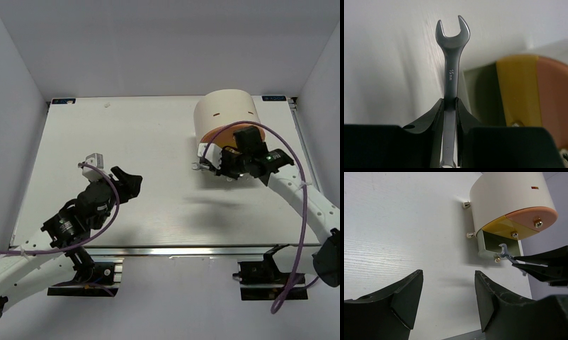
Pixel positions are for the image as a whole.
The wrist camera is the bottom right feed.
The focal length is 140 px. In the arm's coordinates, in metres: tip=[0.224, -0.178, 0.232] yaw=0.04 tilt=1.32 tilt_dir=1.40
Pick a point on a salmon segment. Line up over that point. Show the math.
Salmon segment: at (533, 217)
Going straight down, the gripper lands at: (391, 290)
Offset right in the picture ≈ 0.273 m
Offset up in the picture ≈ 0.194 m
Picture right, in the arm's axes = (cos(yaw), sin(yaw)) = (cos(0.04), sin(0.04)) = (0.999, 0.040)
Picture up, in the arm's axes = (-sin(yaw), cos(yaw)) = (-0.040, 0.999)
Move = offset right · picture right + offset up · picture up = 0.273 · (0.999, 0.040) + 0.194 · (-0.040, 0.999) = (0.265, 0.205) m
New position = tip + move = (0.224, -0.178) + (0.265, 0.205) = (0.489, 0.027) m
Length of the move = √(0.265² + 0.205²) = 0.335 m
Lined up before the move (within 0.02 m)? 0.335 ≥ 0.02, so no
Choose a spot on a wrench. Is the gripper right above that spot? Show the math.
Wrench: at (505, 251)
Going straight down, the gripper lands at: (391, 290)
Offset right in the picture ≈ 0.179 m
Offset up in the picture ≈ 0.082 m
Picture right, in the arm's axes = (cos(yaw), sin(yaw)) = (cos(0.04), sin(0.04)) = (0.999, 0.040)
Picture up, in the arm's axes = (-sin(yaw), cos(yaw)) = (-0.040, 0.999)
Move = offset right · picture right + offset up · picture up = 0.179 · (0.999, 0.040) + 0.082 · (-0.040, 0.999) = (0.176, 0.089) m
New position = tip + move = (0.224, -0.178) + (0.176, 0.089) = (0.400, -0.089) m
Length of the move = √(0.176² + 0.089²) = 0.197 m
Lined up (within 0.02 m)? 0.197 ≥ 0.02, so no
